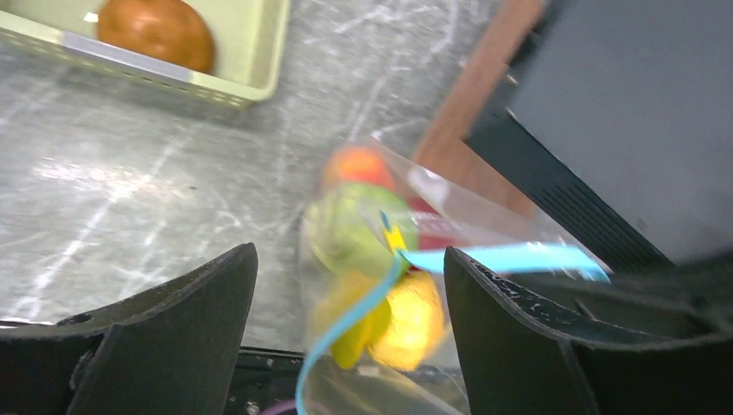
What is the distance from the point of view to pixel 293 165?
1.337 ft

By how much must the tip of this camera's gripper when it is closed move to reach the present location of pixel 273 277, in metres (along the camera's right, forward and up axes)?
(-0.090, 0.242, -0.053)

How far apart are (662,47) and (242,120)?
0.345m

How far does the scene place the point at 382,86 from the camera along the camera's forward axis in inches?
18.38

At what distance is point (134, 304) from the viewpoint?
85 mm

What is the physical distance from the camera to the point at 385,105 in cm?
46.8

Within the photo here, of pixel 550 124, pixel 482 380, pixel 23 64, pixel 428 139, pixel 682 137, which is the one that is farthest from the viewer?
pixel 428 139

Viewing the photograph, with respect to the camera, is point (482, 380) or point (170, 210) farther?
point (170, 210)

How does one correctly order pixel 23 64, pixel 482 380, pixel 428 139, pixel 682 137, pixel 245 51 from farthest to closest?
pixel 428 139 > pixel 245 51 > pixel 23 64 > pixel 682 137 > pixel 482 380

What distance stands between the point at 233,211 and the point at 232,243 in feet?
0.105

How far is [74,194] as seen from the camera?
1.032 feet

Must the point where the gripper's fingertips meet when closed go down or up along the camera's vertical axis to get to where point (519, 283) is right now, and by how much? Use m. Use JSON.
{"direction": "down", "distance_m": 0.021}

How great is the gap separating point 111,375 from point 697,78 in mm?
315

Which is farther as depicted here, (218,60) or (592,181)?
(218,60)

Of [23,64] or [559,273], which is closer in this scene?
[559,273]

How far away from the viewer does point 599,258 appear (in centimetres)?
24.0

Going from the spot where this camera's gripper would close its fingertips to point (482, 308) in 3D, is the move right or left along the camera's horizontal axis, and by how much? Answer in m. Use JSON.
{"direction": "right", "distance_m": 0.037}

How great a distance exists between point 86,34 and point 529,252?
39.5 cm

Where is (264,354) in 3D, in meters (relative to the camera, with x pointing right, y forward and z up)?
(-0.104, 0.383, -0.149)

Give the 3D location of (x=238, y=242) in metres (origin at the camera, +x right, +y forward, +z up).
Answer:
(-0.128, 0.376, -0.033)

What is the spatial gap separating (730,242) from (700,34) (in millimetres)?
130

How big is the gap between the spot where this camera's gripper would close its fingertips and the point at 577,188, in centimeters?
12.8

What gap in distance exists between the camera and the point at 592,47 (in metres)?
0.199

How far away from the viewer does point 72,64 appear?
31.3 centimetres

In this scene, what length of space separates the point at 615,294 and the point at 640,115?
102mm

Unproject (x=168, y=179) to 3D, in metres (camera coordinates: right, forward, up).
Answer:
(-0.185, 0.349, 0.029)

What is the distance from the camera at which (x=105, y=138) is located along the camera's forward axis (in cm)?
32.7
